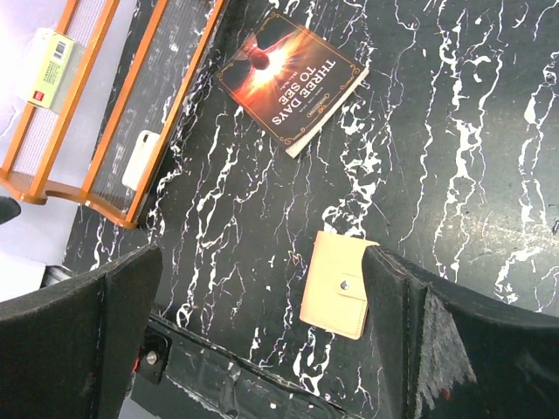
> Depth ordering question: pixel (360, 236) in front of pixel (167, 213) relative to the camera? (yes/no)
Yes
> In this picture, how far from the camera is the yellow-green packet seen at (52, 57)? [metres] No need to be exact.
0.50
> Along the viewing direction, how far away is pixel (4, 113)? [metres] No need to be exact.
0.58
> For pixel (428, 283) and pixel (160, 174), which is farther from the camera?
pixel (160, 174)
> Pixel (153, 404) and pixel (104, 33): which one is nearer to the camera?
pixel (153, 404)
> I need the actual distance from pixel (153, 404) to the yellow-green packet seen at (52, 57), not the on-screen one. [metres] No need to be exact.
0.54
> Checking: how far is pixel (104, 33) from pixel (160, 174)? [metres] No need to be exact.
0.27
